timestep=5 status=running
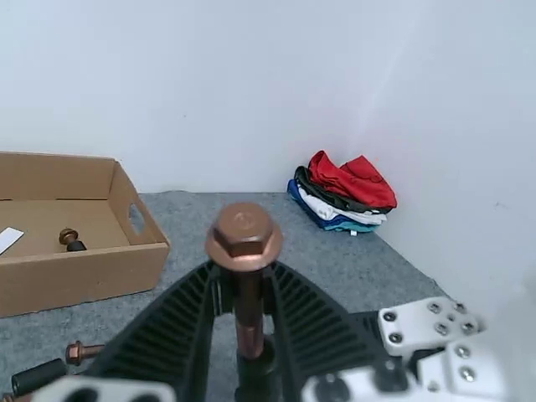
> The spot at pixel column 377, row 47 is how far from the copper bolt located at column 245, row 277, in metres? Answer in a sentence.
distance from the copper bolt located at column 245, row 277 to the spot at pixel column 377, row 47 is roughly 0.711 meters
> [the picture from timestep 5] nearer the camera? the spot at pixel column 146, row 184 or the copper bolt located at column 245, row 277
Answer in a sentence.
From the camera's viewpoint, the closer of the spot at pixel column 146, row 184 and the copper bolt located at column 245, row 277 is the copper bolt located at column 245, row 277.
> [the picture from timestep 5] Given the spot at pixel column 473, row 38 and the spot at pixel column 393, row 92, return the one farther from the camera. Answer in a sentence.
Comparing the spot at pixel column 473, row 38 with the spot at pixel column 393, row 92, the object at greater depth is the spot at pixel column 393, row 92.
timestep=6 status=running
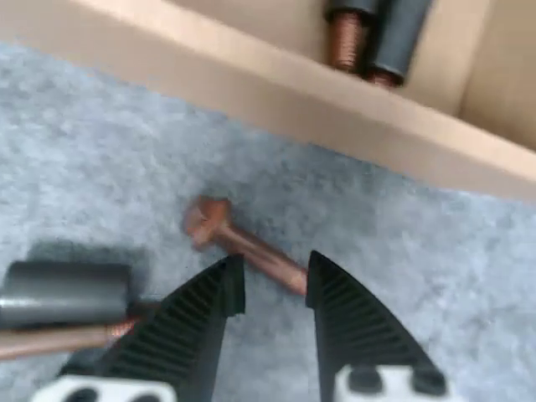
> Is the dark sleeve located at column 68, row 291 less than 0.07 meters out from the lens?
No.
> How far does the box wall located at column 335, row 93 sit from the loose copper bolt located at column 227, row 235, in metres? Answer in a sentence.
Going straight from the loose copper bolt located at column 227, row 235 to the box wall located at column 335, row 93 covers 0.069 meters.
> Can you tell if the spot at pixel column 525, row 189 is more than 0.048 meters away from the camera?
Yes.
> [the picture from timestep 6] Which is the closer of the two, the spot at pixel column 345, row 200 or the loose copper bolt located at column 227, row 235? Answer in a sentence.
Between the loose copper bolt located at column 227, row 235 and the spot at pixel column 345, row 200, the nearer to the camera turns out to be the loose copper bolt located at column 227, row 235.
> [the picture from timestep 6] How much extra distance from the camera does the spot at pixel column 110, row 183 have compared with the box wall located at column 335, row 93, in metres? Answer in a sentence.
The spot at pixel column 110, row 183 is farther from the camera than the box wall located at column 335, row 93 by 0.054 meters.
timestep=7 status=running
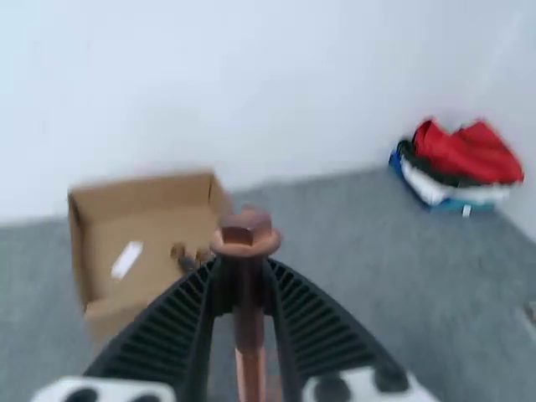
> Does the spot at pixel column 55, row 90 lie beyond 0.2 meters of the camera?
Yes.
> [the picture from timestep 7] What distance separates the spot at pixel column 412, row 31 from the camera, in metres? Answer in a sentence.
As far as I can tell, the spot at pixel column 412, row 31 is 0.546 meters from the camera.
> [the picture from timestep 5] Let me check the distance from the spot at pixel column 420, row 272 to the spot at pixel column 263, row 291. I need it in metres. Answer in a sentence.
The estimated distance from the spot at pixel column 263, row 291 to the spot at pixel column 420, row 272 is 0.684 meters.
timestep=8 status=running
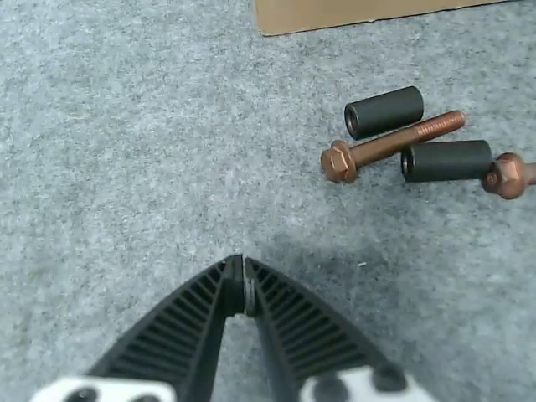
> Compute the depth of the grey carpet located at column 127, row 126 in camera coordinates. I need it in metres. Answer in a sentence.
The grey carpet located at column 127, row 126 has a depth from the camera of 0.208 meters.
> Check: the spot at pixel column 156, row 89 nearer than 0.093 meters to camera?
No.
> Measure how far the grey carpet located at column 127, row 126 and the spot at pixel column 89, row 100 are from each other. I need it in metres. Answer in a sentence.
distance from the grey carpet located at column 127, row 126 to the spot at pixel column 89, row 100 is roughly 0.031 meters
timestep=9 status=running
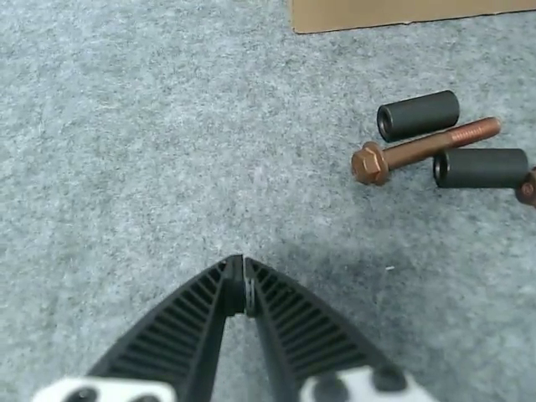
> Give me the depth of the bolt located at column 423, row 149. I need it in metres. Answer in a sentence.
Along the camera's viewing axis, the bolt located at column 423, row 149 is 0.177 meters out.
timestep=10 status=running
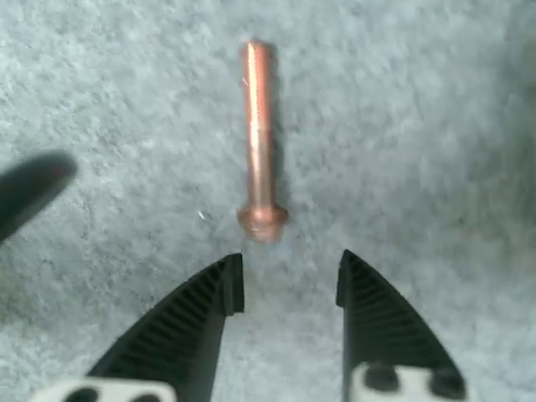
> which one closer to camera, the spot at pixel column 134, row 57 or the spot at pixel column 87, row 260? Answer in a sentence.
The nearer to the camera, of the spot at pixel column 134, row 57 and the spot at pixel column 87, row 260, is the spot at pixel column 134, row 57.
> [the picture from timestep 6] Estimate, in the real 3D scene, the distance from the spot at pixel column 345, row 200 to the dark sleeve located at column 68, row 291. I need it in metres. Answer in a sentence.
The spot at pixel column 345, row 200 and the dark sleeve located at column 68, row 291 sit about 0.102 meters from each other.
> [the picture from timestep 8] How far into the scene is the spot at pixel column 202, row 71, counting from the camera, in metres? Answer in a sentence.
The distance from the camera to the spot at pixel column 202, row 71 is 0.221 meters.
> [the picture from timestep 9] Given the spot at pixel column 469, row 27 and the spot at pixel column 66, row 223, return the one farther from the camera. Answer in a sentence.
Between the spot at pixel column 469, row 27 and the spot at pixel column 66, row 223, the greater distance from the camera belongs to the spot at pixel column 469, row 27.
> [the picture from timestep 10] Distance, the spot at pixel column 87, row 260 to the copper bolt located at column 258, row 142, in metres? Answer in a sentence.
The direct distance between the spot at pixel column 87, row 260 and the copper bolt located at column 258, row 142 works out to 0.105 meters.
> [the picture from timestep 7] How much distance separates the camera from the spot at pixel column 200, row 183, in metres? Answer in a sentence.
From where the picture was taken, the spot at pixel column 200, row 183 is about 0.547 meters away.
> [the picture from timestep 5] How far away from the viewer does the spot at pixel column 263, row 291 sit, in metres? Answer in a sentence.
From the lens, the spot at pixel column 263, row 291 is about 0.119 meters away.
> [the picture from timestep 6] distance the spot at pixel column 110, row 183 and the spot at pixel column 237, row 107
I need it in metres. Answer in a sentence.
The spot at pixel column 110, row 183 and the spot at pixel column 237, row 107 sit about 0.051 meters from each other.
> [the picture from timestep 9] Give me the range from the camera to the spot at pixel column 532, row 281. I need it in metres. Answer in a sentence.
From the lens, the spot at pixel column 532, row 281 is about 0.157 meters away.
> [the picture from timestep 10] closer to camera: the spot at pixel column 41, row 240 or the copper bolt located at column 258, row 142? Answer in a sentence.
Of the spot at pixel column 41, row 240 and the copper bolt located at column 258, row 142, nearest the camera position is the copper bolt located at column 258, row 142.
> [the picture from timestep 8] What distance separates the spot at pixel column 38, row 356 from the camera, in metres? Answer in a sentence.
The distance between the camera and the spot at pixel column 38, row 356 comes out to 0.159 meters.
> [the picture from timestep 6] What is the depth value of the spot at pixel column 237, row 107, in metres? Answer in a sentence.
The spot at pixel column 237, row 107 lies at roughly 0.111 meters from the camera.
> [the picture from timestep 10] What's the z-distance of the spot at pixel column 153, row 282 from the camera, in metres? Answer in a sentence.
As far as I can tell, the spot at pixel column 153, row 282 is 0.188 meters from the camera.
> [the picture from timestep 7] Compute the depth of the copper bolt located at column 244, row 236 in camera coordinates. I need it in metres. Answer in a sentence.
The copper bolt located at column 244, row 236 sits 0.117 meters from the camera.
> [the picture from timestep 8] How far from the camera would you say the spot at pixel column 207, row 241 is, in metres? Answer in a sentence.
The spot at pixel column 207, row 241 sits 0.175 meters from the camera.
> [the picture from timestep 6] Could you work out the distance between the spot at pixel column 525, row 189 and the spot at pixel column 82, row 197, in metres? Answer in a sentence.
In the real scene, the spot at pixel column 525, row 189 and the spot at pixel column 82, row 197 are separated by 0.133 meters, point to point.
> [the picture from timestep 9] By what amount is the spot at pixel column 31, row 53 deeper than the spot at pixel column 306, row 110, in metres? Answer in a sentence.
The distance from the camera to the spot at pixel column 31, row 53 minus the distance to the spot at pixel column 306, row 110 comes out to 0.036 meters.
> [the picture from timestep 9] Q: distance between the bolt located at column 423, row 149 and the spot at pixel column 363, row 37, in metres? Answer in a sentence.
A string stretched from the bolt located at column 423, row 149 to the spot at pixel column 363, row 37 would measure 0.088 meters.
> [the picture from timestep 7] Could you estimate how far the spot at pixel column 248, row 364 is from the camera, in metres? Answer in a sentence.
The estimated depth of the spot at pixel column 248, row 364 from the camera is 0.144 meters.
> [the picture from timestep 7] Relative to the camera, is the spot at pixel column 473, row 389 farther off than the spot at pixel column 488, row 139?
No.
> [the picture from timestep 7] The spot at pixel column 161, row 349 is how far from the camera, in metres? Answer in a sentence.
The spot at pixel column 161, row 349 lies at roughly 0.089 meters from the camera.
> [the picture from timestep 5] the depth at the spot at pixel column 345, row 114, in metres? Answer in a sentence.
Measured from the camera, the spot at pixel column 345, row 114 is 0.776 meters away.
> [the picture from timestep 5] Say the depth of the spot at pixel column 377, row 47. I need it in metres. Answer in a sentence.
The range from the camera to the spot at pixel column 377, row 47 is 0.718 meters.
